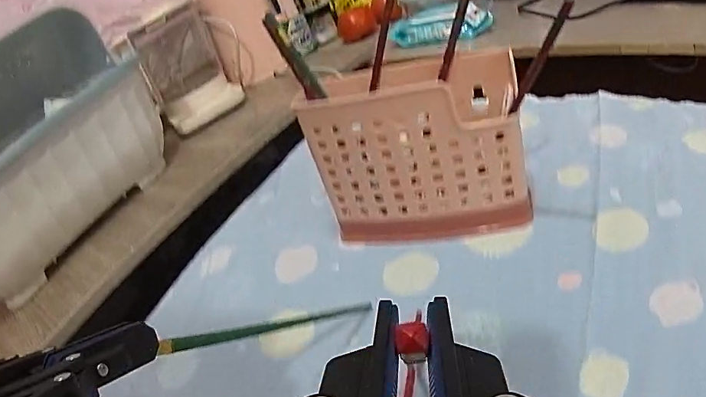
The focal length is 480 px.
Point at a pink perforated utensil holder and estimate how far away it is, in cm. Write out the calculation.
Pixel: (417, 159)
Edge pixels: (317, 166), (521, 135)
Size in pixels = √((521 − 317)² + (166 − 135)²) = 206 px
Actual size ≈ 18.0 cm
Depth = focal length × actual size / size in pixels = 480 × 18.0 / 206 = 41.9 cm
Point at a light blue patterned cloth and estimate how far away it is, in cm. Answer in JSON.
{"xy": [698, 283], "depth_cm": 30.7}
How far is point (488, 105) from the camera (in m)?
0.42
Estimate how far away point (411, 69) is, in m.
0.41
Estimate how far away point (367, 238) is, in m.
0.45
